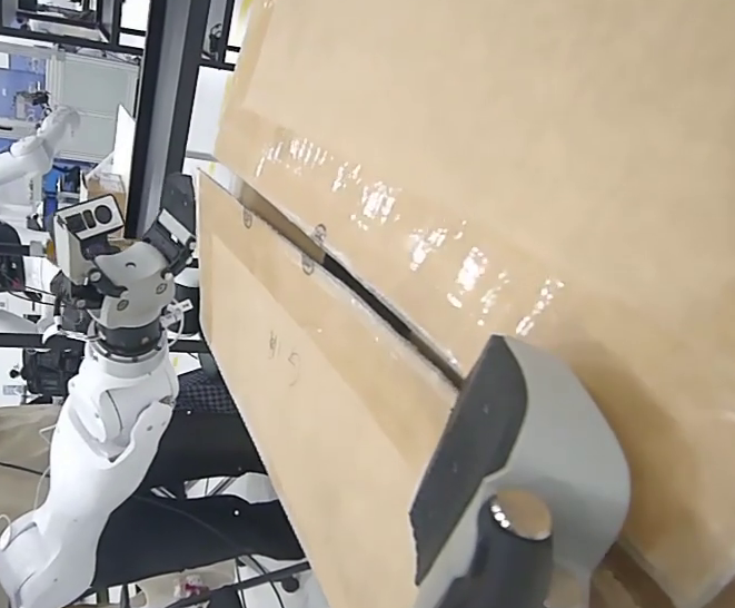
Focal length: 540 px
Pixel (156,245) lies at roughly forty-three centimetres from the camera.
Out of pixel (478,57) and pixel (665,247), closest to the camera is pixel (665,247).
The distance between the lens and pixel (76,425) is fifty centimetres.
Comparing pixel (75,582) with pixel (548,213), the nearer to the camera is pixel (548,213).
